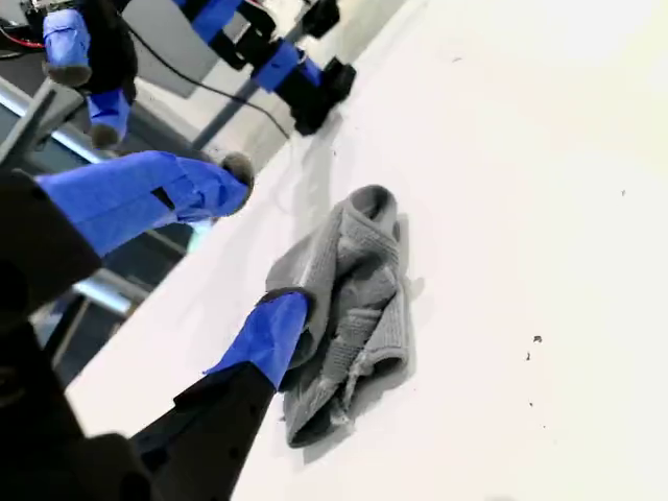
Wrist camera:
1. What distance is the towel near 355,303 from the camera at?
about 0.246 m
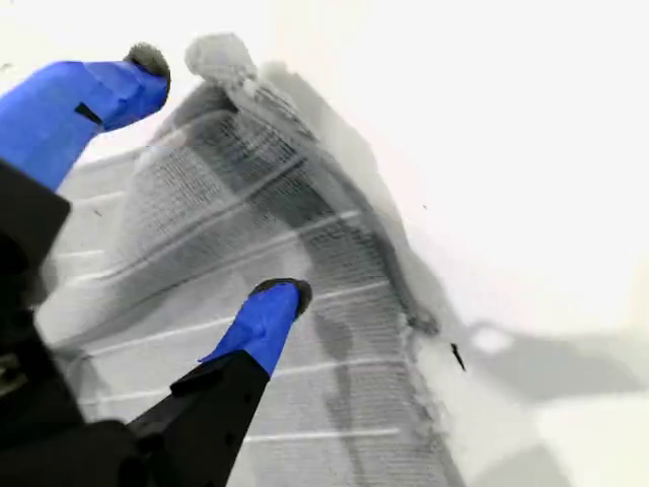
2. What distance is the surface at 460,87 from the camera at?
about 0.135 m
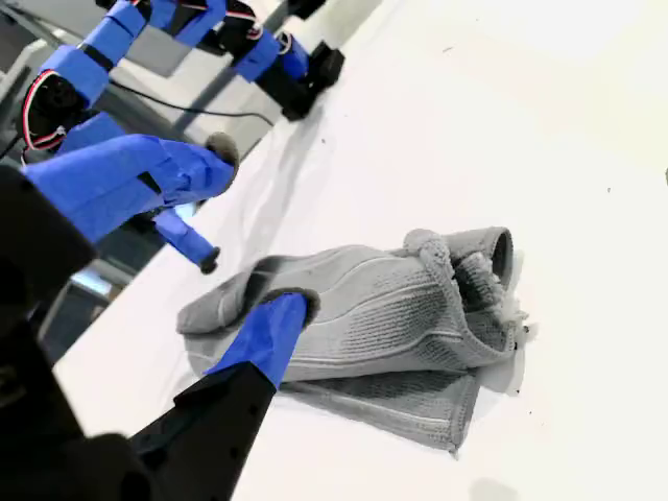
3. What distance is the towel near 386,314 from the camera at?
about 0.187 m
